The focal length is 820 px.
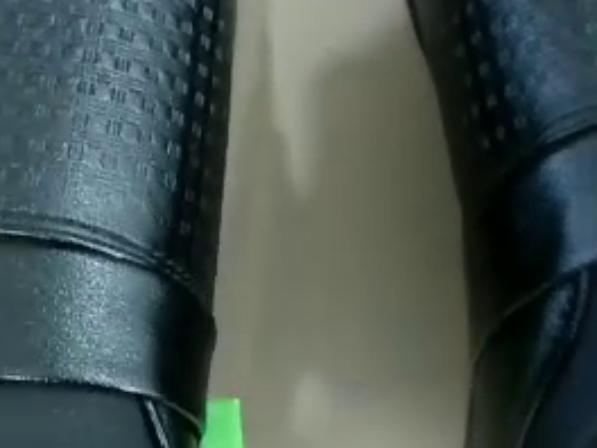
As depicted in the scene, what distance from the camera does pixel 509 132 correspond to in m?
0.146

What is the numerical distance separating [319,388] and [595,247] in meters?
0.111

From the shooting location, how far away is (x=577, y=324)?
129 mm

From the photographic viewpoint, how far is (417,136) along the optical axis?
206 millimetres

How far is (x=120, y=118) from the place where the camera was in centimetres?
12.6

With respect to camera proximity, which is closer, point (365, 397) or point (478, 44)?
point (478, 44)

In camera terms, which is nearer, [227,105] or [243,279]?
[227,105]

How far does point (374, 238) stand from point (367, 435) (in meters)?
0.058

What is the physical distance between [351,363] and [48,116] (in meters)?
0.126

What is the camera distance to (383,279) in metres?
0.215

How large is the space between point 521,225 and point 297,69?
79 millimetres

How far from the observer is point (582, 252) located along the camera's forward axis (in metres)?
0.130

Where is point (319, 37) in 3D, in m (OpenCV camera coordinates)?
(0.006, -0.045, 0.197)

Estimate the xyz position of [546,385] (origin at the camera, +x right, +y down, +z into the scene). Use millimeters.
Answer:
(42, 27, 133)

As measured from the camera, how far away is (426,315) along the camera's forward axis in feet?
0.719

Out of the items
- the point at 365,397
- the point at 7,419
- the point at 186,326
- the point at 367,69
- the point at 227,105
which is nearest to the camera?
the point at 7,419

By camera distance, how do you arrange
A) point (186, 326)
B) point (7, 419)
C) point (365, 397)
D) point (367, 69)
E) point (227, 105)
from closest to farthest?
point (7, 419)
point (186, 326)
point (227, 105)
point (367, 69)
point (365, 397)

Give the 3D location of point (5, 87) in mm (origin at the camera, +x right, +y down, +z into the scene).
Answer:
(-45, -21, 121)

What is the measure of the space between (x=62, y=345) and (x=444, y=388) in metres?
0.139

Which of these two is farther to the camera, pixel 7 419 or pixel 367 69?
pixel 367 69

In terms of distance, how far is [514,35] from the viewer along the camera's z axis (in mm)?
147

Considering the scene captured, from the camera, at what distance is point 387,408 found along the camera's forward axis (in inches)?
8.89

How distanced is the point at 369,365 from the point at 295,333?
23 millimetres
